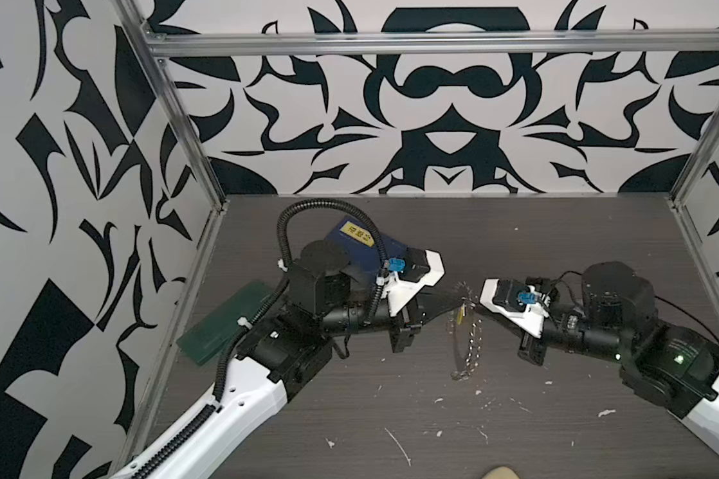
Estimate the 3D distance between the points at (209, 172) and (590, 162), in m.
0.934
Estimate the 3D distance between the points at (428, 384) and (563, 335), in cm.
41.7
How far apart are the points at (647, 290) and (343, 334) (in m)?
0.347
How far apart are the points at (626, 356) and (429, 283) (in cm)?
22.7
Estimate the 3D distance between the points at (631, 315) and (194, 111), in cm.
99.9
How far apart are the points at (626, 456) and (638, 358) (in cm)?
41.8
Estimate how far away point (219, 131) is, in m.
1.125
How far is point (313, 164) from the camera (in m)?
1.199
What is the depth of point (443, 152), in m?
1.179
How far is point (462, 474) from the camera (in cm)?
82.1
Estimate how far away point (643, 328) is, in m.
0.516
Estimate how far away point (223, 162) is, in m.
1.190
